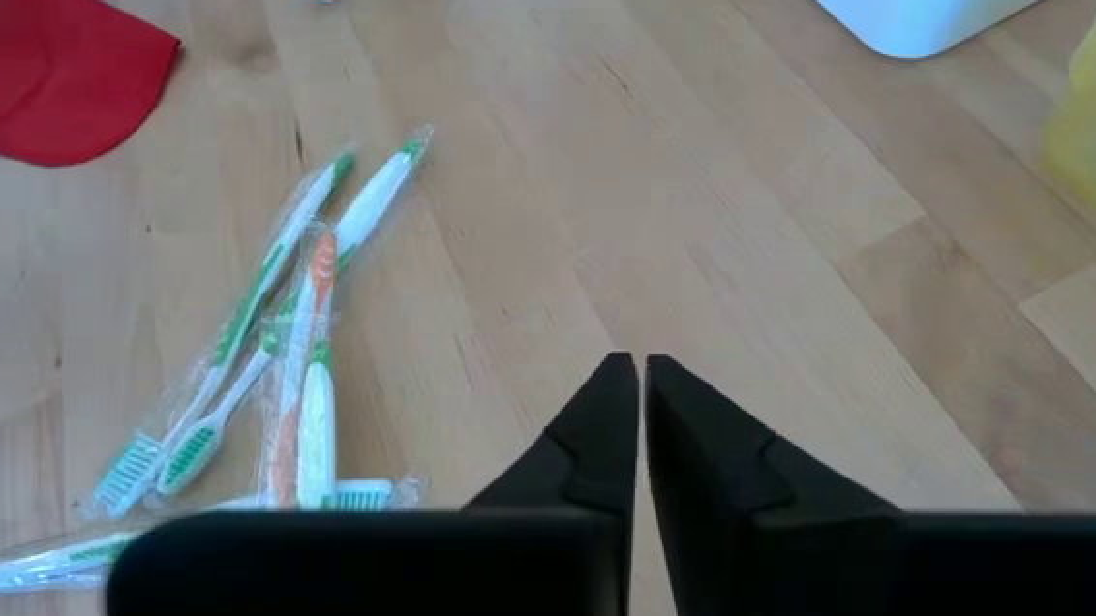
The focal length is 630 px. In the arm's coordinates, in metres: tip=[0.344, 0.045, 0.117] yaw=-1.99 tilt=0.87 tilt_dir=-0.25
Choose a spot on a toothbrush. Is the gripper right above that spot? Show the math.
Toothbrush: at (126, 481)
Where the gripper would land: (686, 501)
Error right in the picture ≈ -0.219 m
Error up in the picture ≈ 0.010 m
Picture right, in the arm's axes = (cos(yaw), sin(yaw)) = (cos(-1.99), sin(-1.99)) = (-0.407, -0.913)
Picture up, in the arm's axes = (-sin(yaw), cos(yaw)) = (0.913, -0.407)
Move = error right × picture right + error up × picture up = -0.219 × (-0.407, -0.913) + 0.010 × (0.913, -0.407) = (0.098, 0.196) m
New position = tip + move = (0.344, 0.045) + (0.098, 0.196) = (0.442, 0.241) m
Length of the move = √(0.098² + 0.196²) = 0.219 m
Lined up (within 0.02 m)? 0.219 ≥ 0.02, so no
